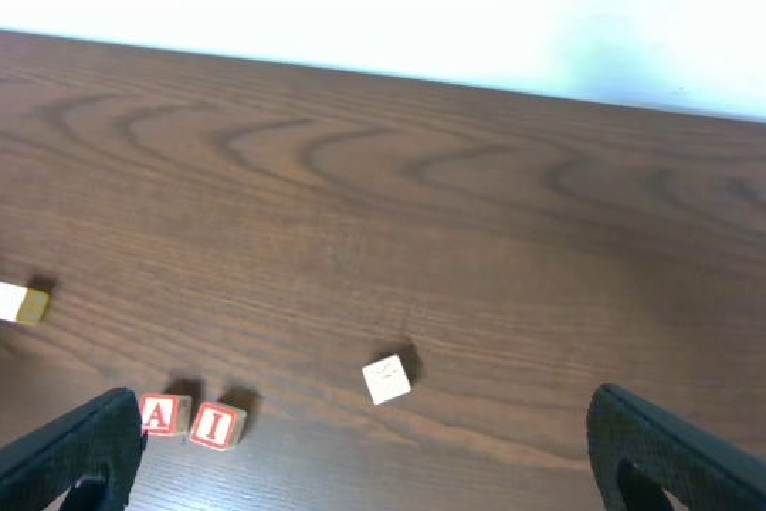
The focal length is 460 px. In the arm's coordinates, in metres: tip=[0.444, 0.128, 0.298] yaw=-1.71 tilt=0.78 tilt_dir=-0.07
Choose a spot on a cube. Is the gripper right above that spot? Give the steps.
Cube: pixel (214, 430)
Going straight down, the gripper lands at: (385, 420)
Gap right in the image ≈ -0.133 m
Gap up in the image ≈ -0.009 m
Image right, in the arm's axes = (cos(yaw), sin(yaw)) = (cos(-1.71), sin(-1.71)) = (-0.139, -0.990)
Image up, in the arm's axes = (-sin(yaw), cos(yaw)) = (0.990, -0.139)
Move = gap right × image right + gap up × image up = -0.133 × (-0.139, -0.990) + (-0.009) × (0.990, -0.139) = (0.010, 0.133) m
Target = tip + move = (0.444, 0.128) + (0.010, 0.133) = (0.454, 0.261) m
Distance to move = √(0.010² + 0.133²) = 0.133 m
Lined up (within 0.02 m)? 0.133 ≥ 0.02, so no
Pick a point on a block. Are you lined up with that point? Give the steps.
Block: pixel (385, 375)
Going straight down, the gripper lands at: (385, 420)
Gap right in the image ≈ 0.000 m
Gap up in the image ≈ 0.033 m
Image right, in the arm's axes = (cos(yaw), sin(yaw)) = (cos(-1.71), sin(-1.71)) = (-0.139, -0.990)
Image up, in the arm's axes = (-sin(yaw), cos(yaw)) = (0.990, -0.139)
Move = gap right × image right + gap up × image up = 0.000 × (-0.139, -0.990) + 0.033 × (0.990, -0.139) = (0.033, -0.005) m
Target = tip + move = (0.444, 0.128) + (0.033, -0.005) = (0.477, 0.123) m
Distance to move = √(0.033² + (-0.005)²) = 0.033 m
Lined up (within 0.02 m)? 0.033 ≥ 0.02, so no
